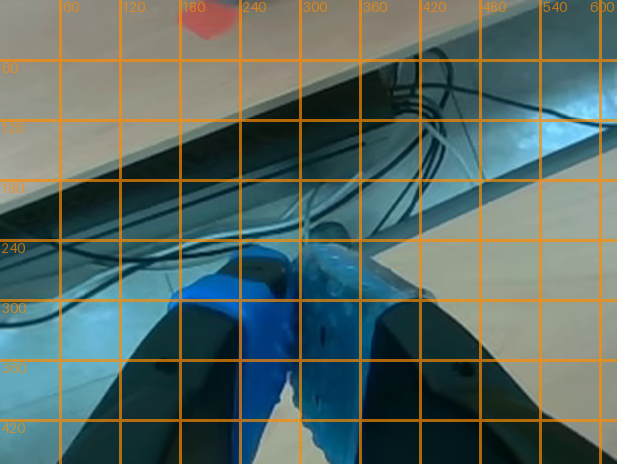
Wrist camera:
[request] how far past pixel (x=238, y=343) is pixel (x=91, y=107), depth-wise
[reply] 281 mm
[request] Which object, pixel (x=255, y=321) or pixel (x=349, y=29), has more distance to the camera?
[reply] pixel (x=349, y=29)
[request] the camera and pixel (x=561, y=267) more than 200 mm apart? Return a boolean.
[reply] true
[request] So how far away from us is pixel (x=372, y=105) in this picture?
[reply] 542 mm
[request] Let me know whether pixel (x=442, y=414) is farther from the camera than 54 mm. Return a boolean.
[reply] true
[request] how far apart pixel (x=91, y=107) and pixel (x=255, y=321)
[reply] 304 mm
